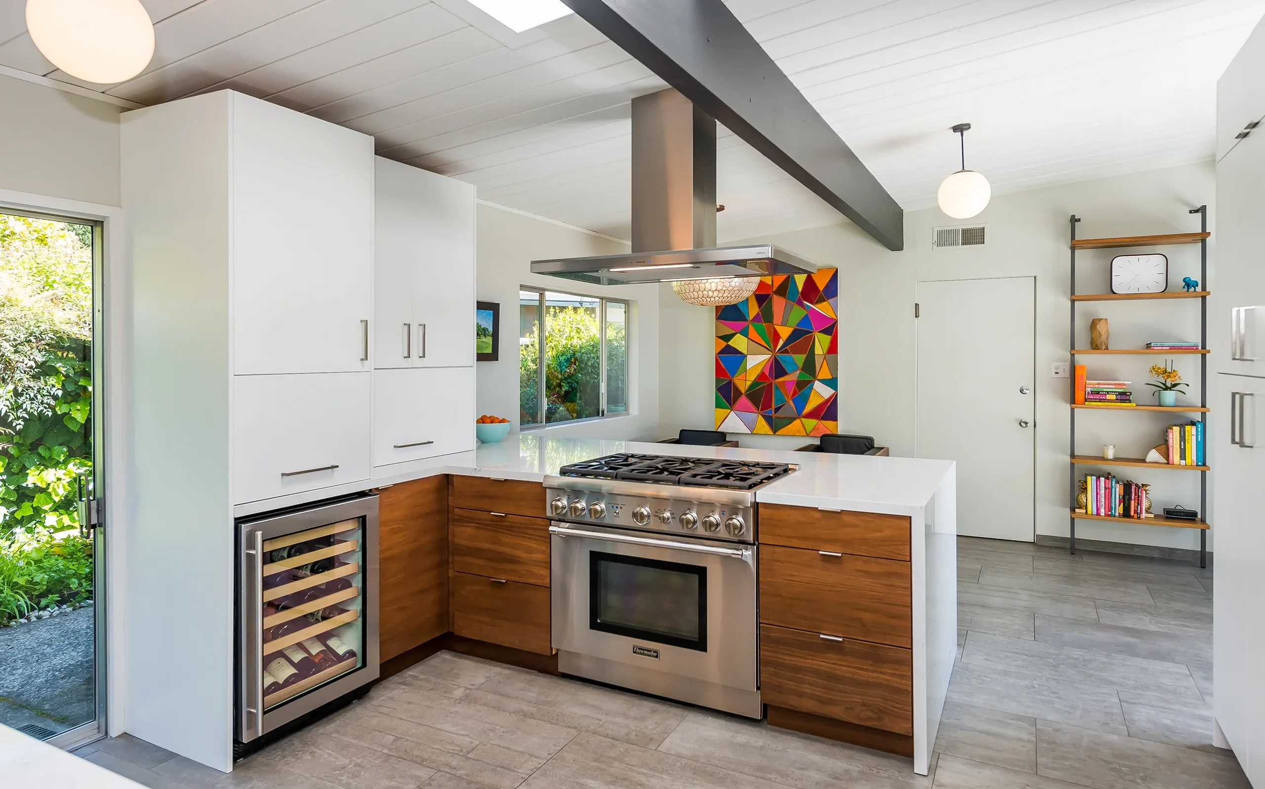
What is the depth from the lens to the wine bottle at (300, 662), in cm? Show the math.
Edges: (286, 646), (314, 674)
Real size across the view ≈ 14.4 cm
Size in pixels = sqrt((314 - 286)^2 + (674 - 646)^2) = 40 px
Focal length ≈ 720 px
Depth = focal length * real size / size in pixels = 720 * 14.4 / 40 = 259.2 cm
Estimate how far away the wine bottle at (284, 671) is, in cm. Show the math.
Edges: (264, 689), (303, 674)
Real size across the view ≈ 14.9 cm
Size in pixels = sqrt((303 - 264)^2 + (689 - 674)^2) = 42 px
Depth = focal length * real size / size in pixels = 720 * 14.9 / 42 = 255.4 cm
